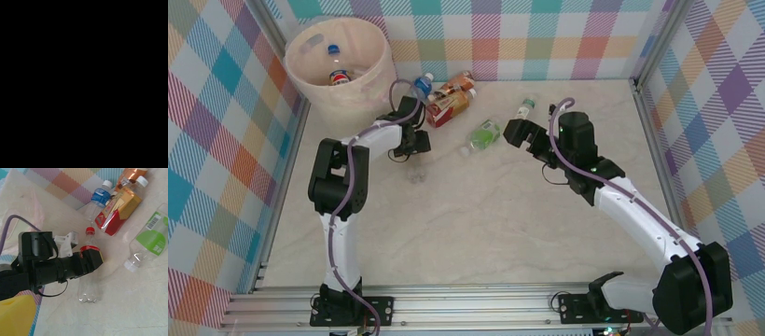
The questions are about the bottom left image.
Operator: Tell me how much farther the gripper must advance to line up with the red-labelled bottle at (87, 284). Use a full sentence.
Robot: To be level with the red-labelled bottle at (87, 284), the gripper must still advance 0.275m.
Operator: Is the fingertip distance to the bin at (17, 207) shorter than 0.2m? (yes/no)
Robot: no
